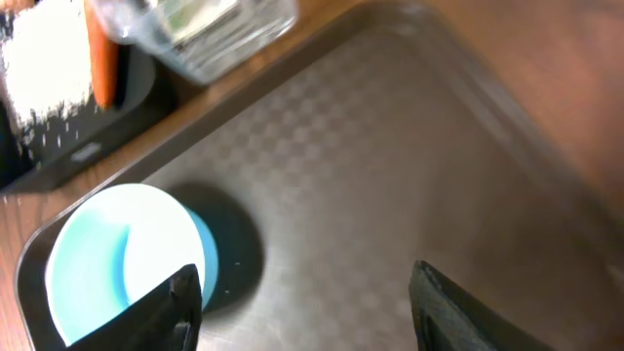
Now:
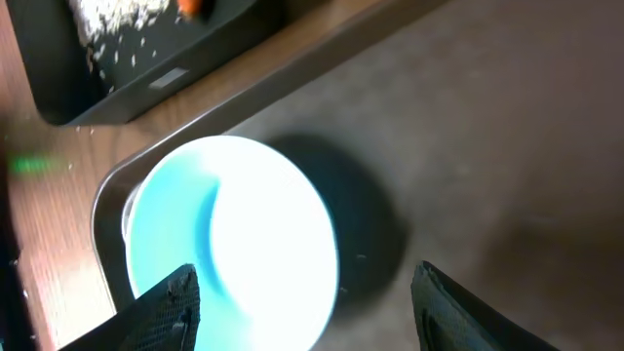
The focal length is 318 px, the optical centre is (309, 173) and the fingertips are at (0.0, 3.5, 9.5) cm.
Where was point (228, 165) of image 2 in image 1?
[136, 210]
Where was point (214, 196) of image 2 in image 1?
[126, 240]
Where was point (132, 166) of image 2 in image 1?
[56, 223]
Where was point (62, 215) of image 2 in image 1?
out of view
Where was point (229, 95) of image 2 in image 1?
[135, 158]
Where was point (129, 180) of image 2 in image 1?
[53, 236]
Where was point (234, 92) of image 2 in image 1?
[139, 156]
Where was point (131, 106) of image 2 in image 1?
[56, 176]
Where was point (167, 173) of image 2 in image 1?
[84, 218]
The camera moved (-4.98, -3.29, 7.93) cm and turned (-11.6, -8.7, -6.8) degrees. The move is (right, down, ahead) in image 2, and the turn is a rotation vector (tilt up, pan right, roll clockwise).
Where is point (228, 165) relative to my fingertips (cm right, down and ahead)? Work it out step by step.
In image 1: (136, 210)
Lens distortion: small
Corrected for the turn = (136, 210) rotated by (11.6, 8.7, 6.8) degrees = (195, 128)
Disparity in y = 128 - 165 = -37 px
Pixels from centre = 128 - 173 = -45 px
Depth = (focal length * move down - pixels from centre * move ahead) / disparity = (318 * (-3.29) - (-45) * 7.93) / (-37) = (-1046.22 - (-356.85)) / (-37) = -689.37 / (-37) = 18.6 cm
Right of the camera = (x - centre x) * depth / focal length = (228 - 309) * 18.6 / 318 = -4.7 cm
Down from the camera = (y - centre y) * depth / focal length = (165 - 173) * 18.6 / 318 = -0.5 cm
From the fingertips = (right, down, depth) - fingertips = (-4.7, -0.5, 18.6) - (0.0, 3.5, 9.5) = (-4.7, -4.0, 9.1) cm
Between the fingers? no
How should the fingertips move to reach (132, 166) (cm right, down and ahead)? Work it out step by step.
In image 1: (56, 223)
Lens distortion: small
Corrected for the turn = (56, 223) rotated by (11.6, 8.7, 6.8) degrees = (127, 132)
Disparity in y = 132 - 166 = -34 px
Pixels from centre = 132 - 173 = -41 px
Depth = (focal length * move down - pixels from centre * move ahead) / disparity = (318 * (-3.29) - (-41) * 7.93) / (-34) = (-1046.22 - (-325.13)) / (-34) = -721.09 / (-34) = 21.2 cm
Right of the camera = (x - centre x) * depth / focal length = (132 - 309) * 21.2 / 318 = -11.8 cm
Down from the camera = (y - centre y) * depth / focal length = (166 - 173) * 21.2 / 318 = -0.5 cm
From the fingertips = (right, down, depth) - fingertips = (-11.8, -0.5, 21.2) - (0.0, 3.5, 9.5) = (-11.8, -4.0, 11.7) cm
Between the fingers? no
